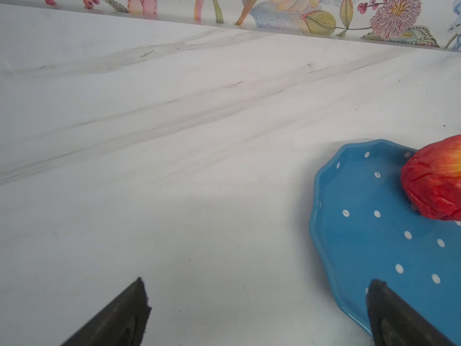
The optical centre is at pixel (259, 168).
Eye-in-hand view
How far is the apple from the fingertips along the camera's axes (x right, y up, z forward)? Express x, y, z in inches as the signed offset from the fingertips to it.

(6.2, 1.7, 3.3)

